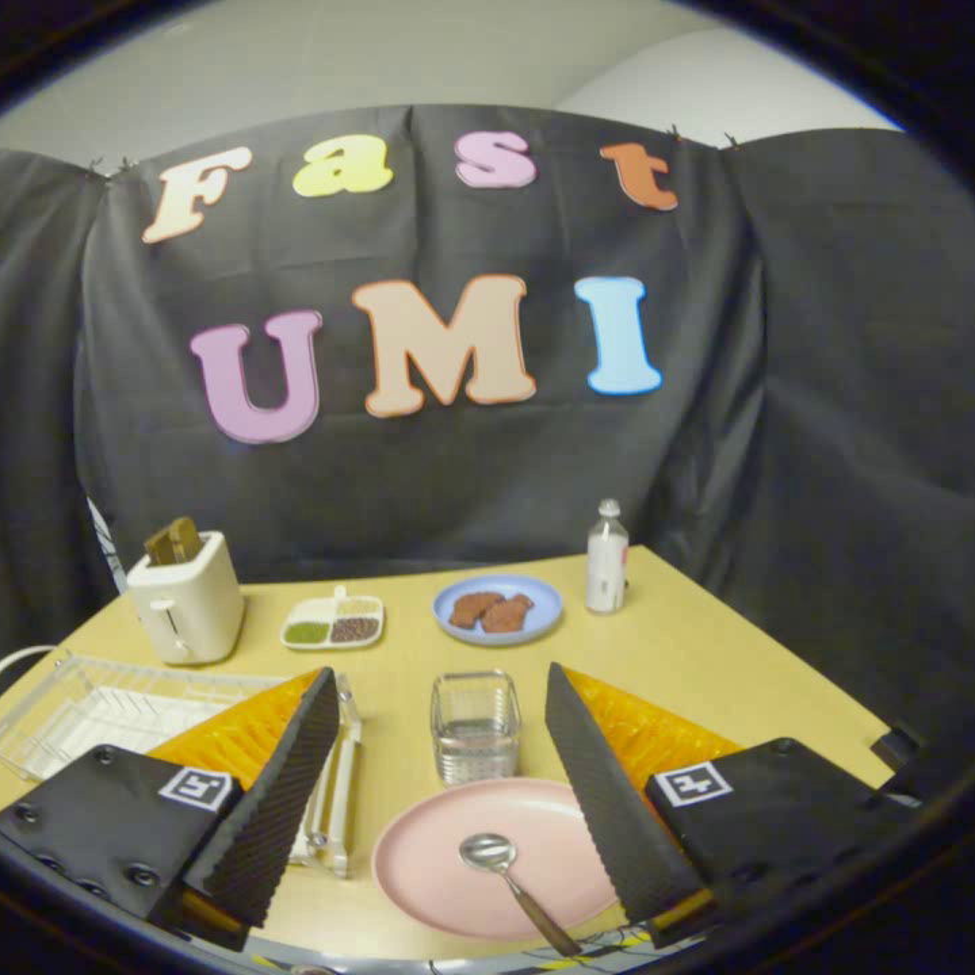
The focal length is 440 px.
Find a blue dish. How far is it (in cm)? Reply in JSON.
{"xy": [488, 584], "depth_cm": 73.4}
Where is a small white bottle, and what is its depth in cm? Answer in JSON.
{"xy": [608, 543], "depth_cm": 63.2}
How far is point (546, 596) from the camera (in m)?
0.68
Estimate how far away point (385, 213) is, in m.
0.73
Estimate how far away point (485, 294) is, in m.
0.81
